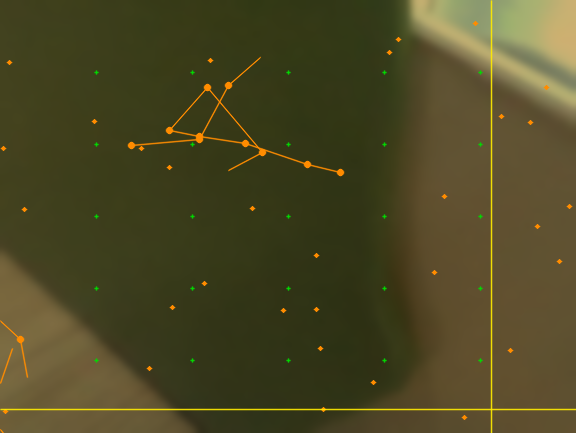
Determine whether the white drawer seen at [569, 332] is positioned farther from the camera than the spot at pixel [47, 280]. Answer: No
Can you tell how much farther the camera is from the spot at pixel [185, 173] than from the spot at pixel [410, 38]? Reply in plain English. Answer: With the spot at pixel [410, 38] set to zero depth, the spot at pixel [185, 173] sits at 4.6 centimetres.
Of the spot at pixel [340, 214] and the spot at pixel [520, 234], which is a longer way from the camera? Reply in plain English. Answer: Between the spot at pixel [520, 234] and the spot at pixel [340, 214], the one that lies farther from the camera is the spot at pixel [340, 214].
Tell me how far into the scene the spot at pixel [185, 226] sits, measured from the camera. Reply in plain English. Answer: Seen from the camera, the spot at pixel [185, 226] lies at a depth of 14.3 centimetres.
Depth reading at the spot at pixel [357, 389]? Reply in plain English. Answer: The distance from the camera to the spot at pixel [357, 389] comes out to 13.2 centimetres.
